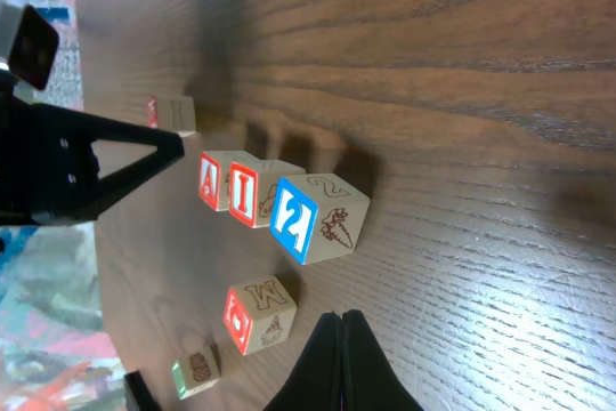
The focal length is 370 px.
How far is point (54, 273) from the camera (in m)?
1.008
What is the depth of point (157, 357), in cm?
49.1
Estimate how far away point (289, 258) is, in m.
0.221
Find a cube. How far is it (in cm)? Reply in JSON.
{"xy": [260, 312], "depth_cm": 20.5}
